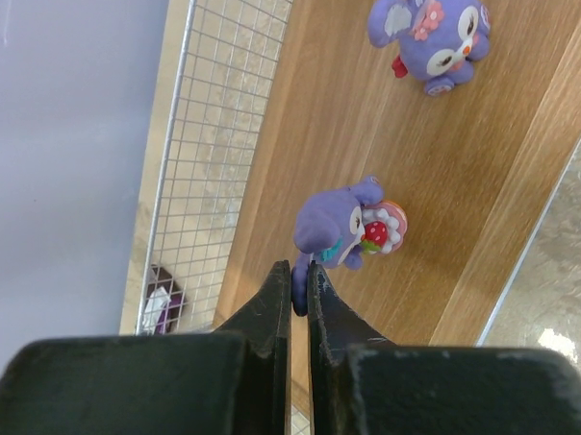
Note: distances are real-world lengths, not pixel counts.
Measured point to point, the spot at pixel (392, 84) and the spot at pixel (468, 159) are 62 millimetres apart.
From where the picture was taken, the spot at pixel (329, 238) is about 139 millimetres away.
Of the spot at pixel (468, 159) and the spot at pixel (281, 314), the one in front from the camera's view is the spot at pixel (281, 314).
The spot at pixel (281, 314) and the spot at pixel (269, 151) are 200 millimetres apart.
The spot at pixel (269, 151) sits 278 millimetres from the camera.
